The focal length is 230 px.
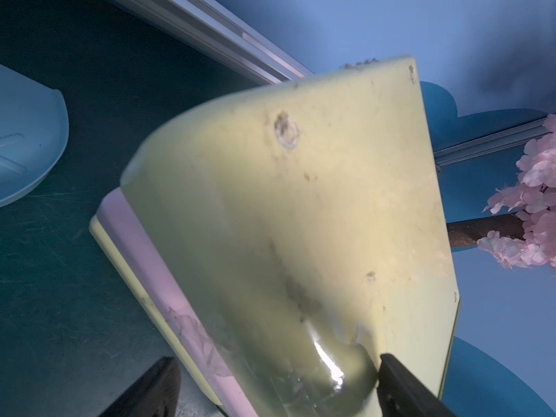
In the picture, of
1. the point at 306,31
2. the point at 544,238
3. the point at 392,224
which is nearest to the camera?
the point at 392,224

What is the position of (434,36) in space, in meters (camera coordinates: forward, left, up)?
(0.320, -0.213, 0.218)

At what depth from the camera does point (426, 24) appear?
30.4 cm

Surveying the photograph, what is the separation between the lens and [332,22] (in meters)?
0.30

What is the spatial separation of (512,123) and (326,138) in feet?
2.23

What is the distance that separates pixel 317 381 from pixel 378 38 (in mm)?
386

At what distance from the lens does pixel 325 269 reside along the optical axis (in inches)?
2.97

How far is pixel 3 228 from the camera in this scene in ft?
0.59

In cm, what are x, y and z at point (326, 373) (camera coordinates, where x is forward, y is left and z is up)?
(7.2, -1.5, -4.9)

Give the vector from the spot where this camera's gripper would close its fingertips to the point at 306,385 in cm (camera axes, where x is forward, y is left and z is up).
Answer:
(-2.3, -0.8, 0.2)

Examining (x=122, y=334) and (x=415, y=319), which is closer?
(x=415, y=319)

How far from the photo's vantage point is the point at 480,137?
0.57 meters

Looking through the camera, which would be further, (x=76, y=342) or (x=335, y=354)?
(x=76, y=342)

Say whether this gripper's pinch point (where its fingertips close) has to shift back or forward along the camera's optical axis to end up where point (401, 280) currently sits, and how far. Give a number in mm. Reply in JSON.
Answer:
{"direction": "forward", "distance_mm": 26}

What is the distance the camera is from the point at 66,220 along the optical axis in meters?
0.20

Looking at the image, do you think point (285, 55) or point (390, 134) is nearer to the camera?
point (390, 134)

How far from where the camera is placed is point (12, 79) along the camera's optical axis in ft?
0.63

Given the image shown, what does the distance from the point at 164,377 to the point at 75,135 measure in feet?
0.77

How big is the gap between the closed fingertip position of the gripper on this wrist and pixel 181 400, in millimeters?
226

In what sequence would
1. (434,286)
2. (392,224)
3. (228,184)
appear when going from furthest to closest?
(434,286), (392,224), (228,184)

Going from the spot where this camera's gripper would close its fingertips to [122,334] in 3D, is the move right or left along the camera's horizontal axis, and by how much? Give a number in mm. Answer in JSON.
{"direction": "left", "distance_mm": 148}

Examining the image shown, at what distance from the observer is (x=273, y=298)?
0.211 ft

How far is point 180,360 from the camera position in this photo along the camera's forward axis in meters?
0.22

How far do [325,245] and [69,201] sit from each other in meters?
0.24

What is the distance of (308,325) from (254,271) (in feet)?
0.08

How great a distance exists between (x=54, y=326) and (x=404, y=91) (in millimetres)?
305

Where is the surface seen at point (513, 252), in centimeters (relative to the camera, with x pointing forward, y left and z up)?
(40.9, -42.2, -7.4)
